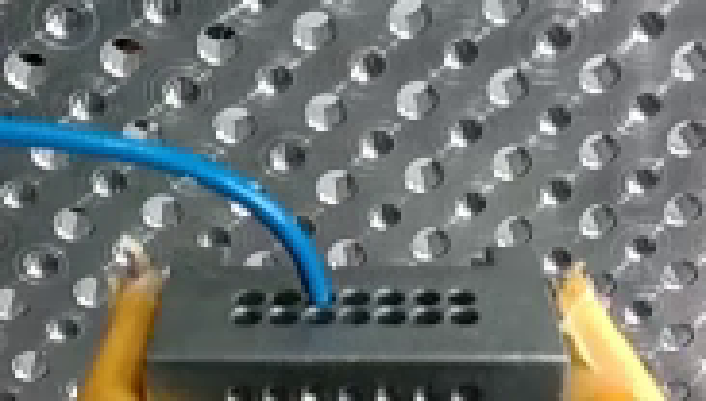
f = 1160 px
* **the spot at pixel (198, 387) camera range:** 11.3 cm
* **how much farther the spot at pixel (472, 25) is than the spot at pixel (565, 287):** 11.2 cm
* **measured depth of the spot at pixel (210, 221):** 26.6 cm
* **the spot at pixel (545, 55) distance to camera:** 24.8 cm
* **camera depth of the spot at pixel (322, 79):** 24.7 cm
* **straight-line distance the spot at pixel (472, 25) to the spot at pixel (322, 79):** 3.4 cm
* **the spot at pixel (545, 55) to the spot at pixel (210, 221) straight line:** 8.4 cm
